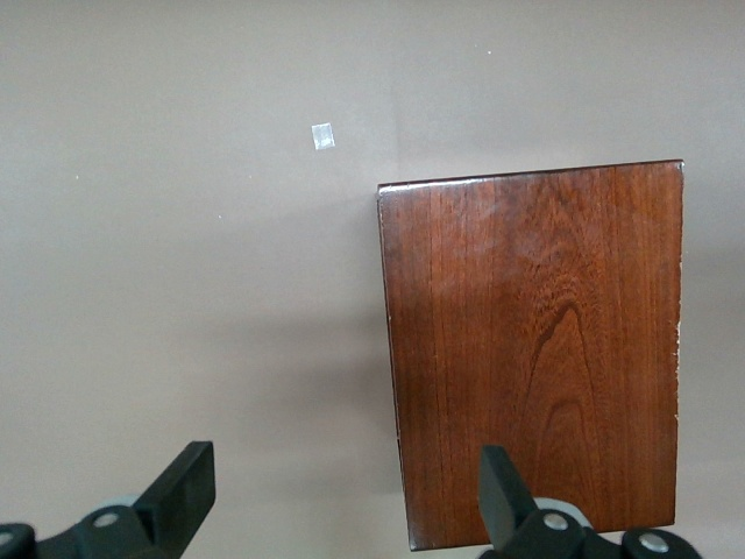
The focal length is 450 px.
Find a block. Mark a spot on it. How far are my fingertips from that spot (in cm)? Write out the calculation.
Where the fingertips would meet: at (347, 455), depth ≈ 16.4 cm
Block: at (533, 282), depth ≈ 38.5 cm
Forward = object depth − fingertip depth = 38.5 − 16.4 = 22.1 cm
Right of the fingertips ≈ 14.5 cm
Down from the fingertips ≈ -6.4 cm
Straight-line distance = √(forward² + right² + down²) = √(22.1² + 14.5² + (-6.4)²) = 27.2 cm
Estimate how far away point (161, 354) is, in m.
0.602
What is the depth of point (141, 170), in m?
0.563
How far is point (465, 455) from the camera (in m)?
0.409
